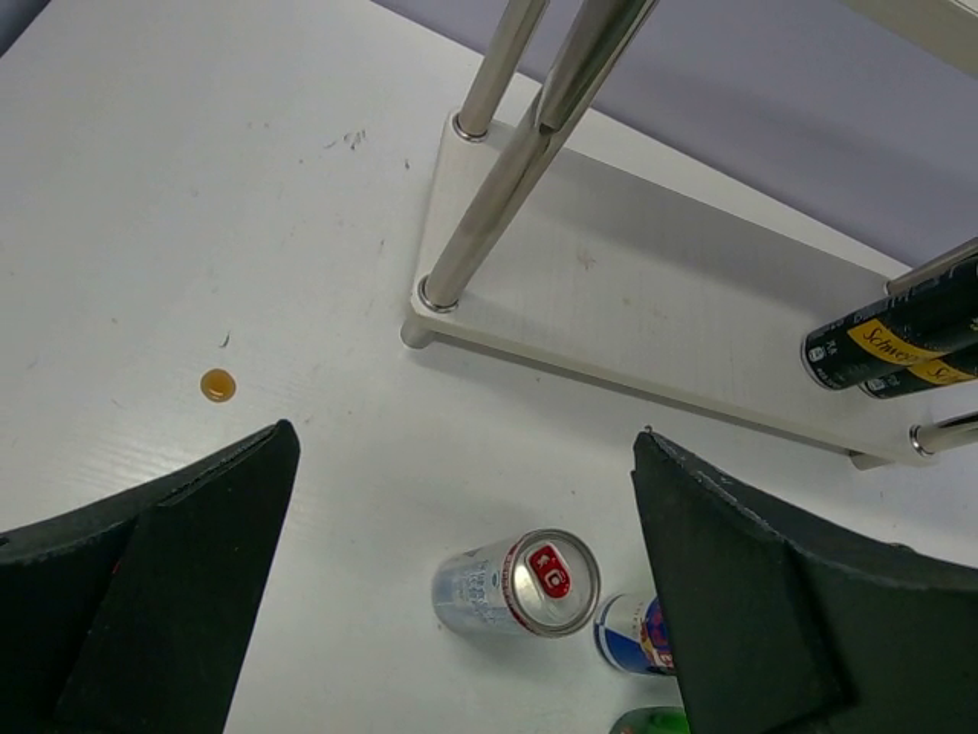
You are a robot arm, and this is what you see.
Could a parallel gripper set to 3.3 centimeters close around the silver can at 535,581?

No.

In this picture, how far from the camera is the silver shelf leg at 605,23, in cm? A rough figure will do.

22 centimeters.

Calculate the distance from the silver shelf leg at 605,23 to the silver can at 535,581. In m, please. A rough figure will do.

0.24 meters.

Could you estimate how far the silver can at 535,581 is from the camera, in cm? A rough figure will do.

29 centimeters.

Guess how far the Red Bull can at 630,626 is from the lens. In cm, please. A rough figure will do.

39 centimeters.

